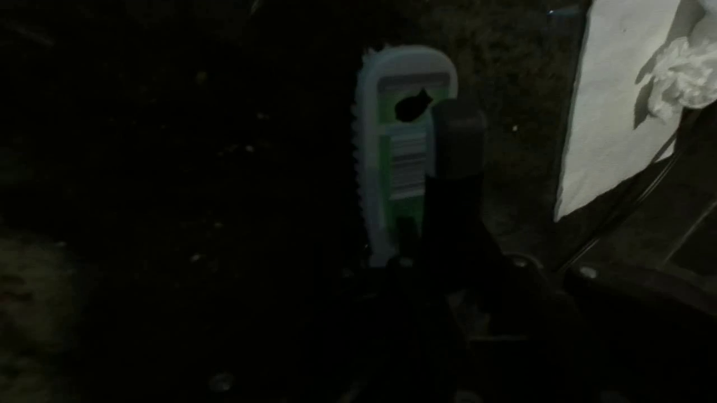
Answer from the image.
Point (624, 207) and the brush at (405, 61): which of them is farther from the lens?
Point (624, 207)
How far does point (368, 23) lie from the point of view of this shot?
0.163 meters
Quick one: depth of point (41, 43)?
0.115 meters
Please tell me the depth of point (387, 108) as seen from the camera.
0.152 meters
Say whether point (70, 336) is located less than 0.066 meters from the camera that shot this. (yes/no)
No
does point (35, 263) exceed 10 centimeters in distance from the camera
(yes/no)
Yes
